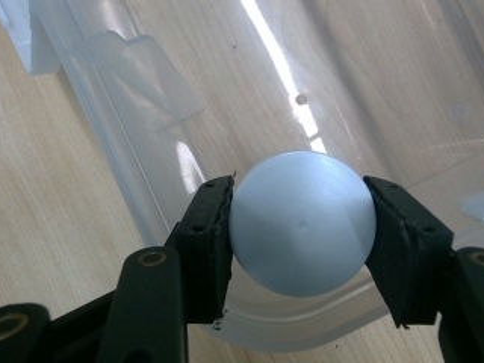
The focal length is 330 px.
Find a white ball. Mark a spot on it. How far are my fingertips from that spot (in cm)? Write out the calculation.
Where the fingertips would meet: at (294, 206), depth ≈ 11.2 cm
White ball: at (298, 221), depth ≈ 8.5 cm
Ahead = object depth - fingertip depth = 8.5 - 11.2 = -2.7 cm
Right of the fingertips ≈ -0.1 cm
Down from the fingertips ≈ 0.2 cm
Total distance = √(ahead² + right² + down²) = √((-2.7)² + (-0.1)² + 0.2²) = 2.7 cm
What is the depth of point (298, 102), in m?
0.186
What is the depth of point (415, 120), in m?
0.187
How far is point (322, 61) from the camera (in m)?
0.186
